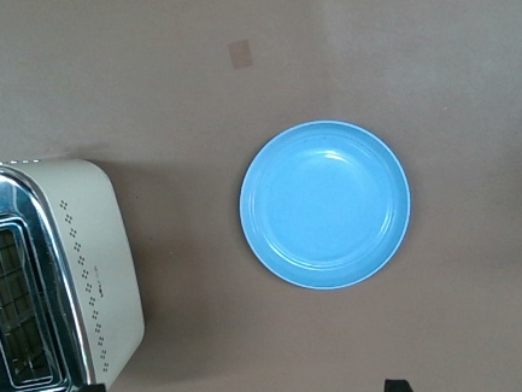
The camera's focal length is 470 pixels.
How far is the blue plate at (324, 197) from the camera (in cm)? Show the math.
Physical span ≈ 19.8 cm
Edge pixels: (240, 205), (409, 205)
Span in the image = 409 - 240 = 169 px
Depth = focal length * physical span / span in the image = 470 * 19.8 / 169 = 55.1 cm
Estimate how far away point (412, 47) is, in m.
0.541
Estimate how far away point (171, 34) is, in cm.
53.7
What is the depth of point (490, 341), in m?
0.595
